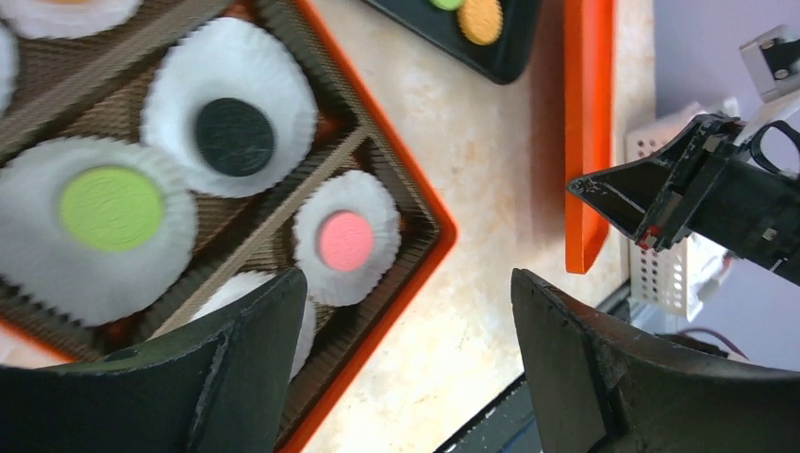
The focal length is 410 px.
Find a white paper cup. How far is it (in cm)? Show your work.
Location: (95, 266)
Edge pixels: (98, 139), (98, 324)
Size in pixels = 324 - 139 = 185 px
Real size ~ 9.5 cm
Depth = focal length * real size / size in pixels = 410 * 9.5 / 185 = 21.1 cm
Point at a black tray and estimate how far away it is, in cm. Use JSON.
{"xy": [498, 60], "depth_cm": 39.0}
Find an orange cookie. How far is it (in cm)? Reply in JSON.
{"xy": [484, 28], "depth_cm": 36.4}
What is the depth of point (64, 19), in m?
0.197
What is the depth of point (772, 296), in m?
0.673
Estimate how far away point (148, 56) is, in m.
0.192
